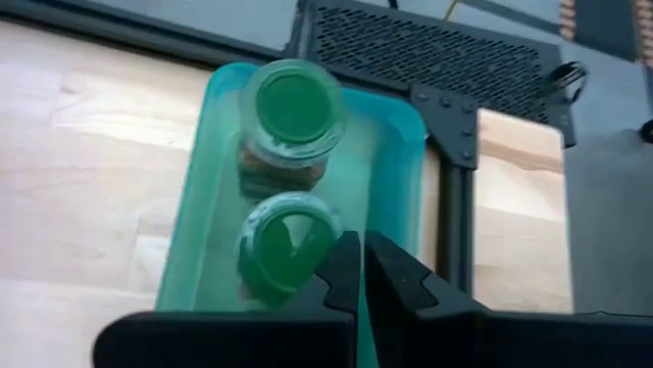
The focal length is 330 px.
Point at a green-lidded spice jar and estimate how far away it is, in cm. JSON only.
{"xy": [291, 103], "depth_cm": 13.6}
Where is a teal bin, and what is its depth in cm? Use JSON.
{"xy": [368, 187], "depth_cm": 25.4}
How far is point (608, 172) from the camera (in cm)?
147.5
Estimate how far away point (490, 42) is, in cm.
71.8
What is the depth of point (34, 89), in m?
0.212
